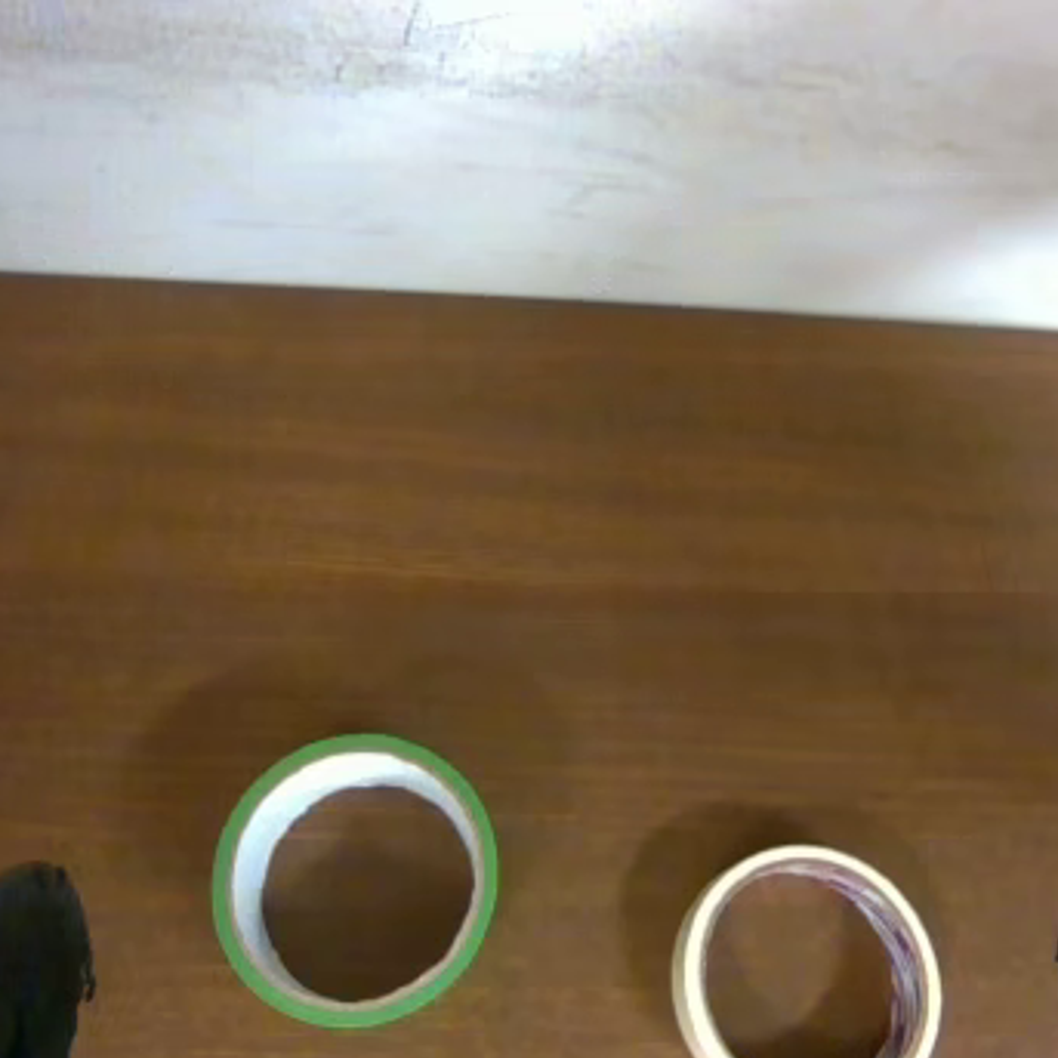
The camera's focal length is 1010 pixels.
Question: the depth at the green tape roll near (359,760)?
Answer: 33.5 centimeters

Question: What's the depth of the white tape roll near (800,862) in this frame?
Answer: 36.1 centimeters

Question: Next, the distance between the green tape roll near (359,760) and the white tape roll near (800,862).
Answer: 16.1 centimeters

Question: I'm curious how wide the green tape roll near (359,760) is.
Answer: 8.8 centimeters

